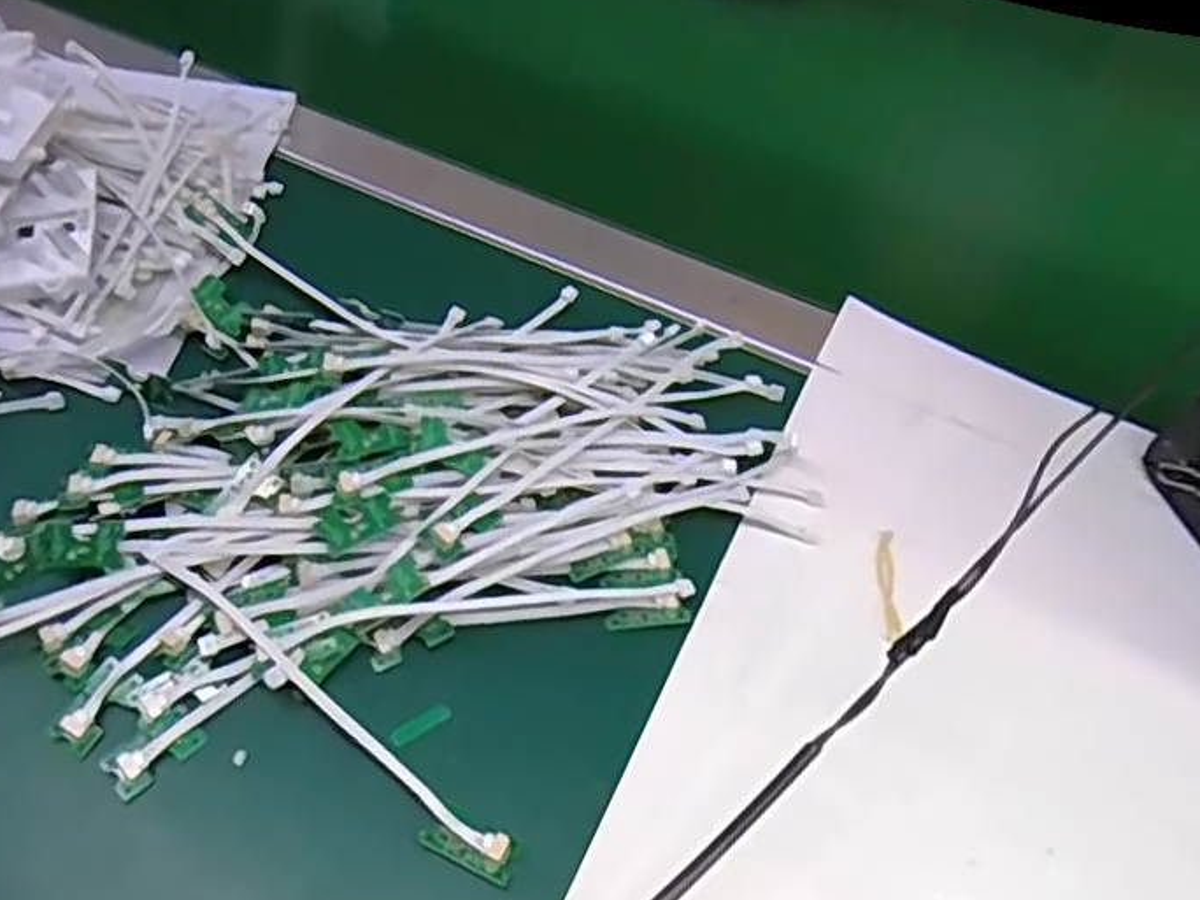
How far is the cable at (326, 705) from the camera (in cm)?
33.4
